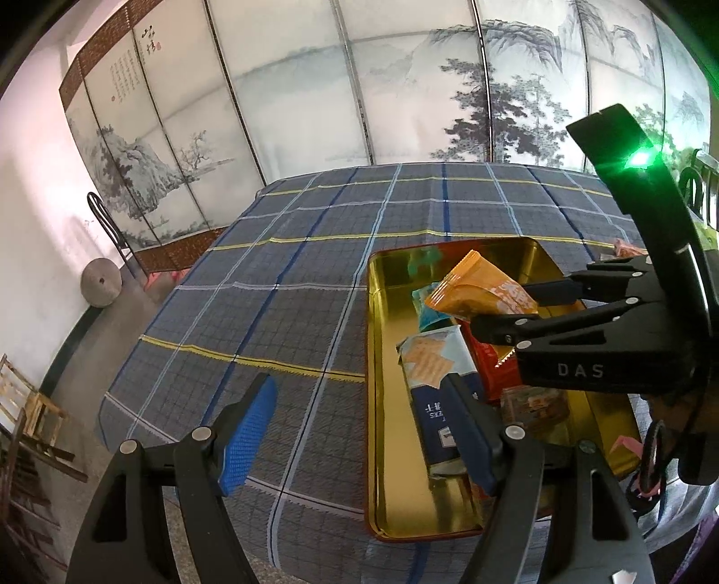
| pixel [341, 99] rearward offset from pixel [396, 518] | 71.9 cm |
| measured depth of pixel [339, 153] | 103.7 cm |
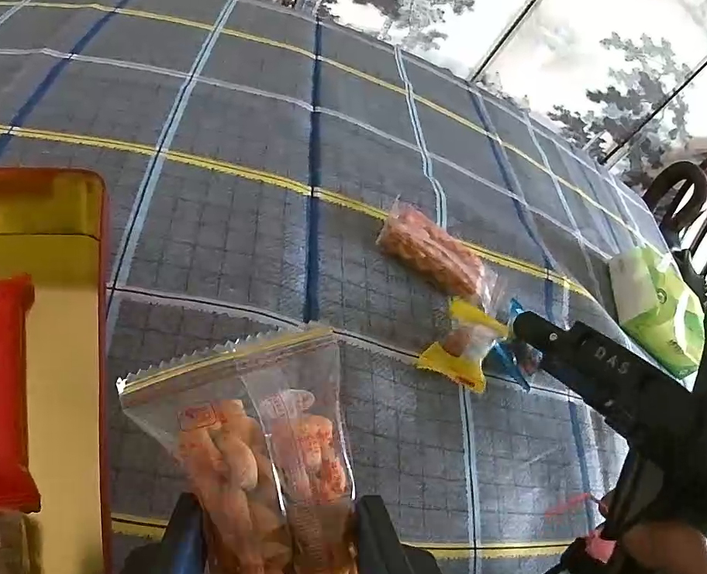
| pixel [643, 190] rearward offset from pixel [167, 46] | 100.3 cm |
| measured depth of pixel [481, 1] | 94.1 cm |
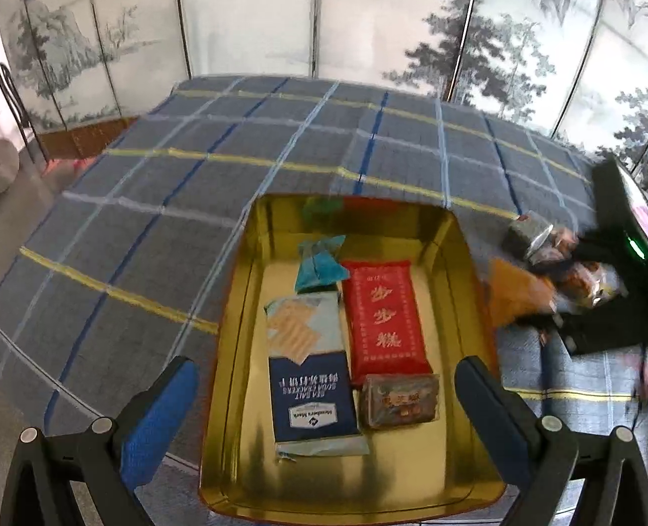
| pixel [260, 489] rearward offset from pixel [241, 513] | 3.7 cm |
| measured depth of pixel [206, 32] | 83.4 cm |
